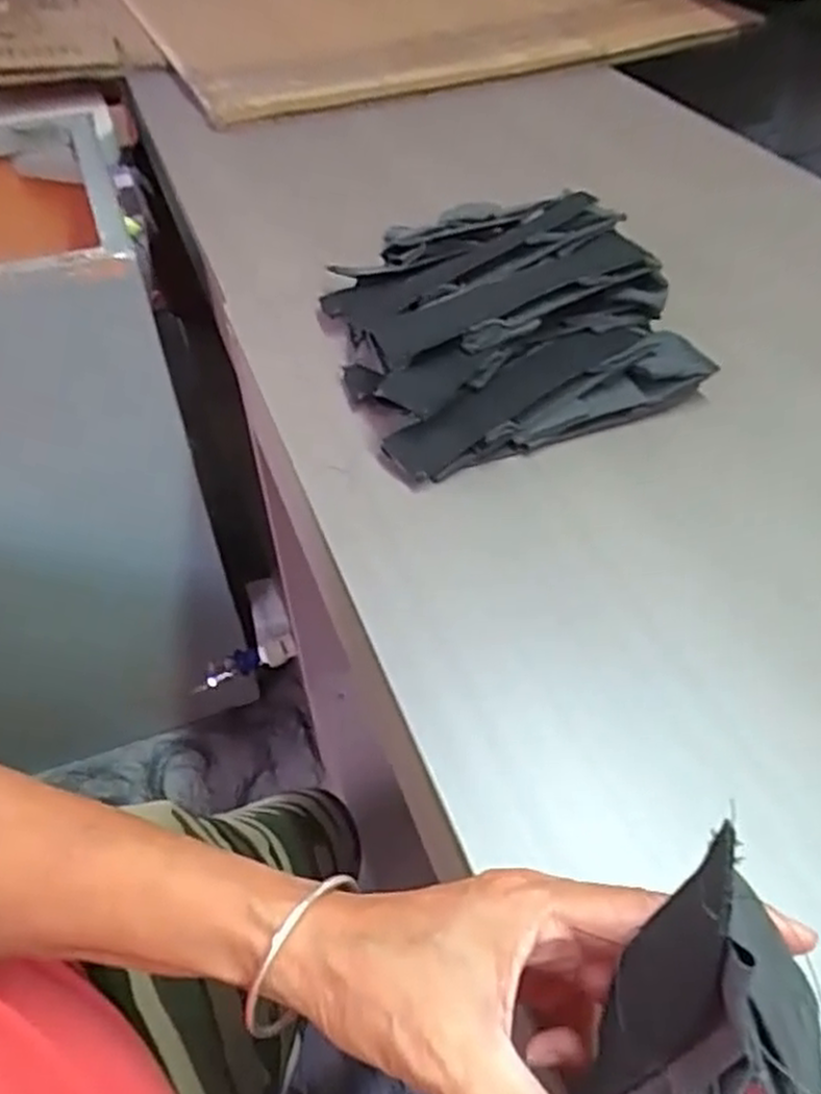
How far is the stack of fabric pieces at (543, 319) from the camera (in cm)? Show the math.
Opposite edges: (342, 384), (668, 283)
Physical size: about 23.9 cm
Size in pixels = sqrt((668 - 342)^2 + (384 - 283)^2) = 341 px
Focal length: about 800 px
Depth = focal length * physical size / size in pixels = 800 * 23.9 / 341 = 56.1 cm
